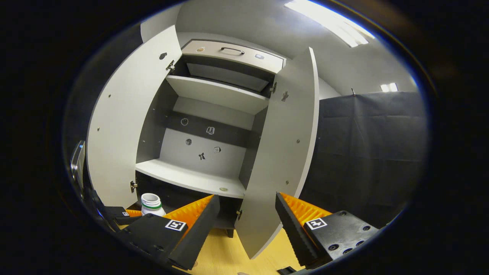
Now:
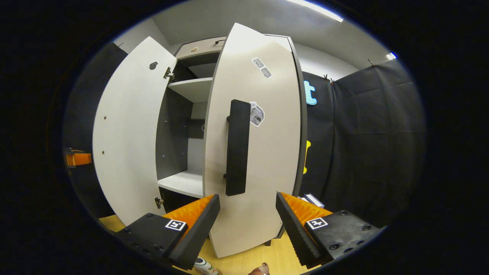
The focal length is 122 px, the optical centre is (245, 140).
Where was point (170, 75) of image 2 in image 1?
[171, 67]
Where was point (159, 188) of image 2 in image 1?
[136, 171]
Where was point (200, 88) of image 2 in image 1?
[193, 86]
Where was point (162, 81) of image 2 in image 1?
[163, 72]
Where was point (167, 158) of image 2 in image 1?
[146, 144]
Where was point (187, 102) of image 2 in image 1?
[174, 94]
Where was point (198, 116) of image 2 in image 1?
[178, 109]
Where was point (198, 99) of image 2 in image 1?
[183, 94]
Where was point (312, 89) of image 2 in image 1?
hidden
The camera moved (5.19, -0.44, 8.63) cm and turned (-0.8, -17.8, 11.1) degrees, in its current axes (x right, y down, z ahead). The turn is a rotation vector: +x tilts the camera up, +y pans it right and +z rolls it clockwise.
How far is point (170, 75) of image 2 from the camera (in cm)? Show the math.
Match in image 1: (171, 67)
Lens distortion: too large to triangulate
Estimated depth ≈ 35.6 cm
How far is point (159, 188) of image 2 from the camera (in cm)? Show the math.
Match in image 1: (136, 171)
Lens distortion: too large to triangulate
Estimated depth ≈ 37.0 cm
